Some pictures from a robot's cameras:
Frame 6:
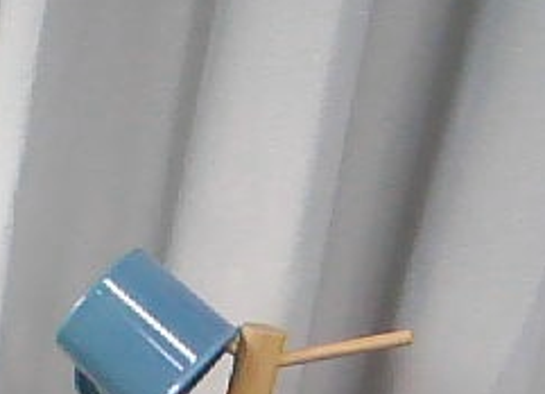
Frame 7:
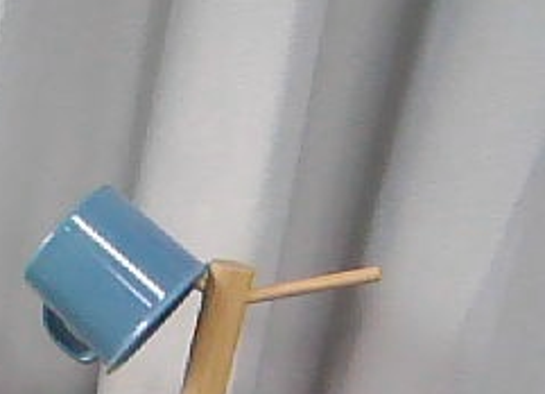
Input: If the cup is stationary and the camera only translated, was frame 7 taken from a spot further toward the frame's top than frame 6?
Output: no
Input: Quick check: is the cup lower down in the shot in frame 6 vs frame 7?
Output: yes
